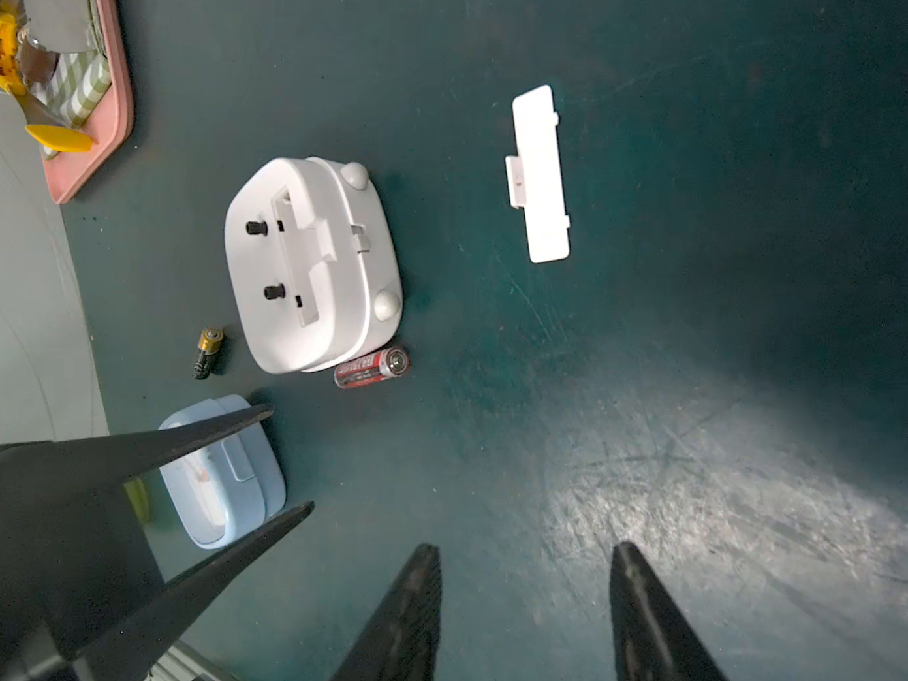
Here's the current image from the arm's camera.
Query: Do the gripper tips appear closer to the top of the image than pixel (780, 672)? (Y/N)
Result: Y
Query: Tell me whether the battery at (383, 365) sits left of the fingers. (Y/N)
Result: Y
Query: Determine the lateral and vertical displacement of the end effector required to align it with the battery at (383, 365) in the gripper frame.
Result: 6.4 centimetres left, then 2.4 centimetres down
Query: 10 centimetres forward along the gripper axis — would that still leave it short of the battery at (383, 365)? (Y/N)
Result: Y
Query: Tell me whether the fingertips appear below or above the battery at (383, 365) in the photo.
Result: below
